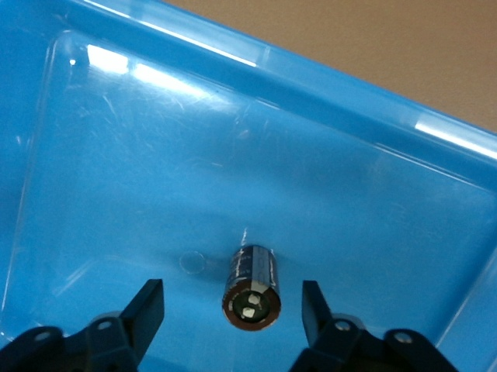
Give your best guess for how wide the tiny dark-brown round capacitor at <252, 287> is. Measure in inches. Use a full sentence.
The tiny dark-brown round capacitor at <252, 287> is roughly 1.1 in across.

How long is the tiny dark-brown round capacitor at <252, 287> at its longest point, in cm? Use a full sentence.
Along its longest axis, the tiny dark-brown round capacitor at <252, 287> measures 4.9 cm.

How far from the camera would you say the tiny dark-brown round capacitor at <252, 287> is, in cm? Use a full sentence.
The tiny dark-brown round capacitor at <252, 287> has a depth from the camera of 15.0 cm.

